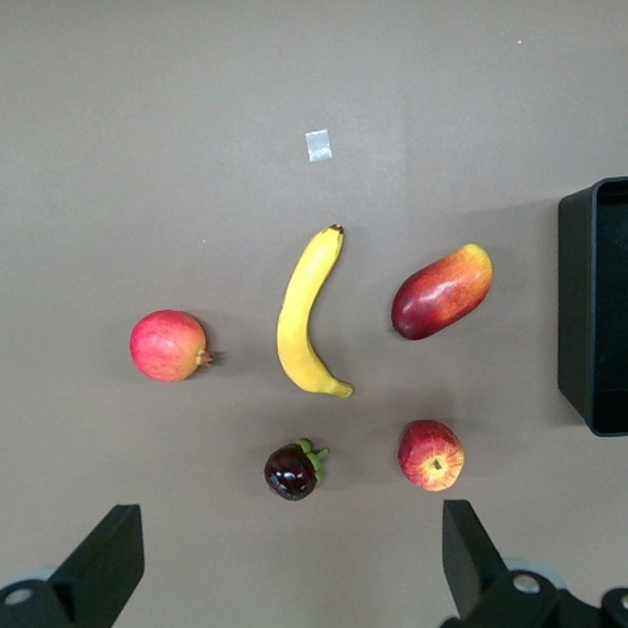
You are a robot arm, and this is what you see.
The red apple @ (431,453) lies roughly 0.397 meters from the fingertips.
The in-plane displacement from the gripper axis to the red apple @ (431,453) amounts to 0.118 meters to the right and 0.108 meters down.
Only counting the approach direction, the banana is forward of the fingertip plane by 0.388 meters.
